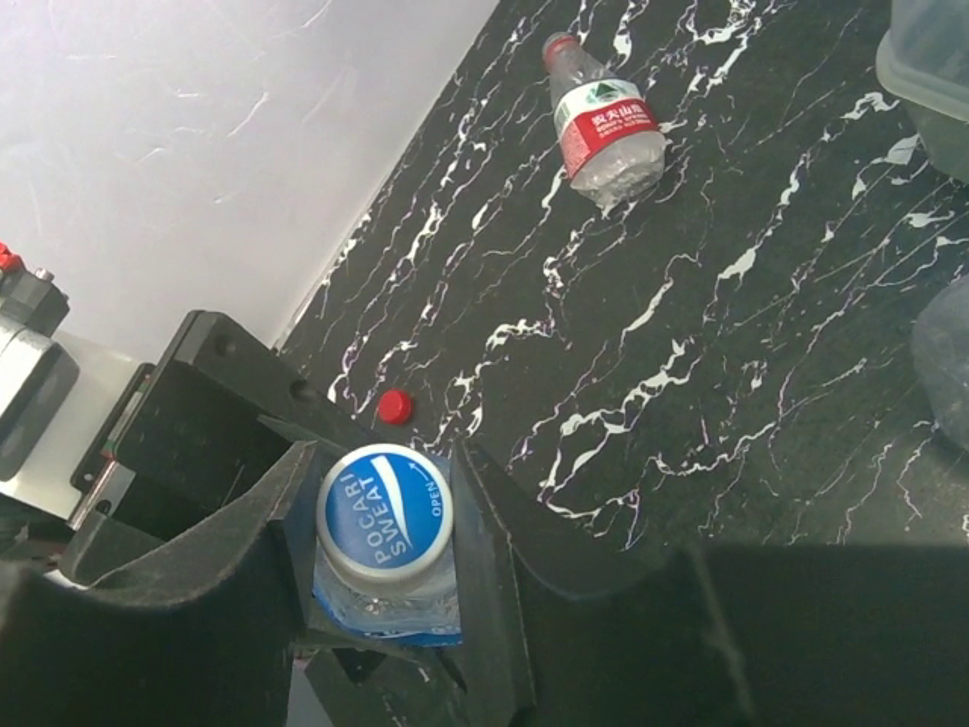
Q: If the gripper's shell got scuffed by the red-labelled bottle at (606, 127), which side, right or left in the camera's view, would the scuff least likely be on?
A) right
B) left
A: B) left
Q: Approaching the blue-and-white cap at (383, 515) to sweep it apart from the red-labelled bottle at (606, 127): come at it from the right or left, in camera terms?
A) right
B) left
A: A) right
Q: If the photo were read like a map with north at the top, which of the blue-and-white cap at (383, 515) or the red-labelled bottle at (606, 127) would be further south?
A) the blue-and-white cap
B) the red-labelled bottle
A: A) the blue-and-white cap
